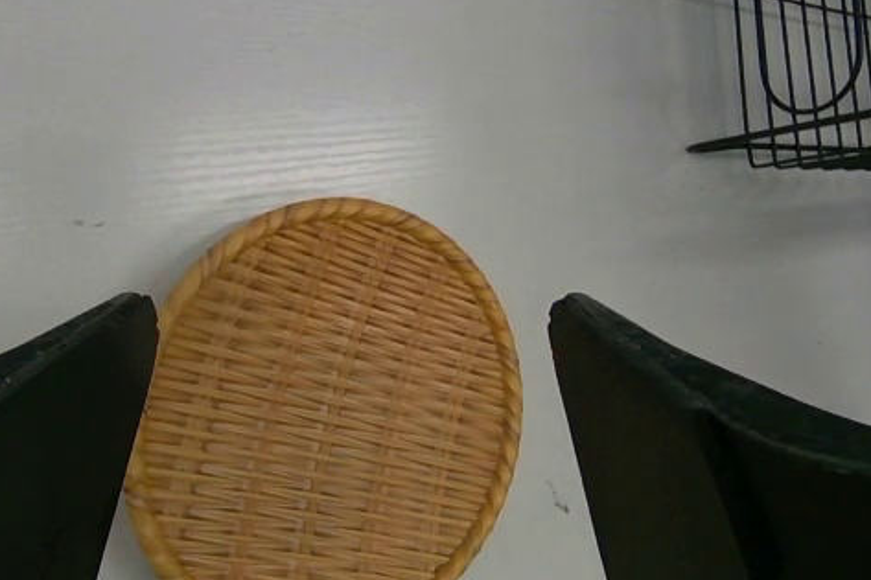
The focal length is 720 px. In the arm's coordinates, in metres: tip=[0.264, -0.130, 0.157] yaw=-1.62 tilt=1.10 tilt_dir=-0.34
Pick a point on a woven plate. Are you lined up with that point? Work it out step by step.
Woven plate: at (328, 442)
Where the gripper would land if lowered straight down: (193, 308)
Offset right in the picture ≈ 0.058 m
Offset up in the picture ≈ -0.053 m
Picture right, in the arm's axes = (cos(yaw), sin(yaw)) = (cos(-1.62), sin(-1.62)) = (-0.049, -0.999)
Picture up, in the arm's axes = (-sin(yaw), cos(yaw)) = (0.999, -0.049)
Move = offset right × picture right + offset up × picture up = 0.058 × (-0.049, -0.999) + (-0.053) × (0.999, -0.049) = (-0.056, -0.055) m
Target = tip + move = (0.264, -0.130) + (-0.056, -0.055) = (0.208, -0.185) m
Length of the move = √((-0.056)² + (-0.055)²) = 0.078 m
Lined up (within 0.02 m)? 0.078 ≥ 0.02, so no
